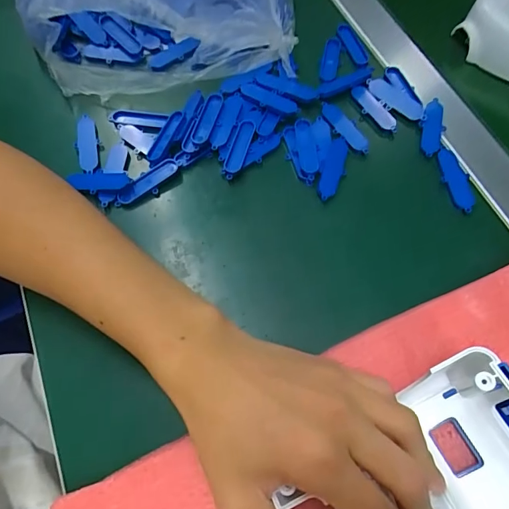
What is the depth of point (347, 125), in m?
0.33
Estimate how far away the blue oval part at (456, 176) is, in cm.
31.1
